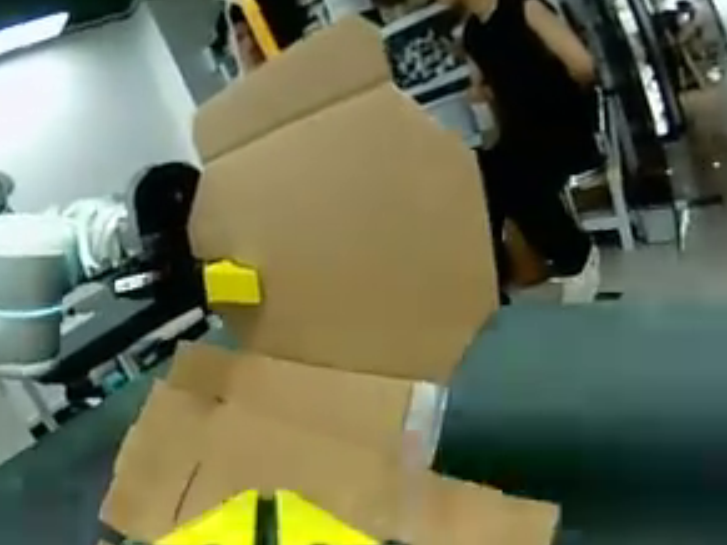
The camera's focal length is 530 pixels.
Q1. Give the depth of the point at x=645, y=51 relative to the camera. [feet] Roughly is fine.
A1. 7 ft.

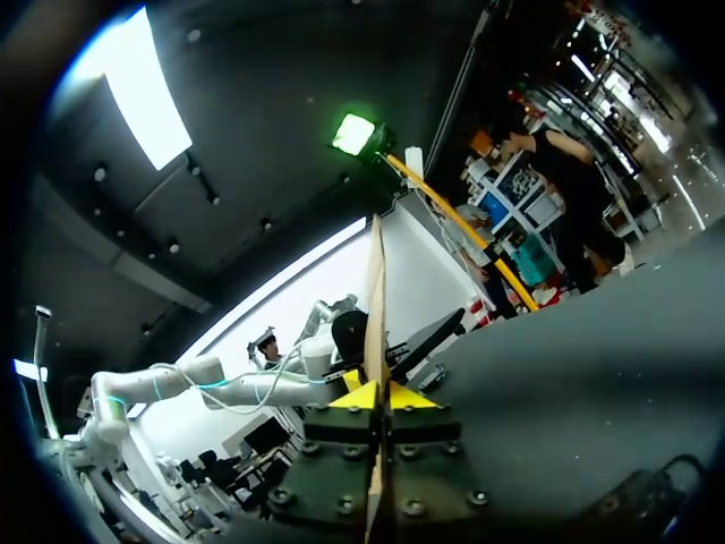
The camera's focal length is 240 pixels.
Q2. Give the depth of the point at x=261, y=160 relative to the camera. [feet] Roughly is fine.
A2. 7 ft.

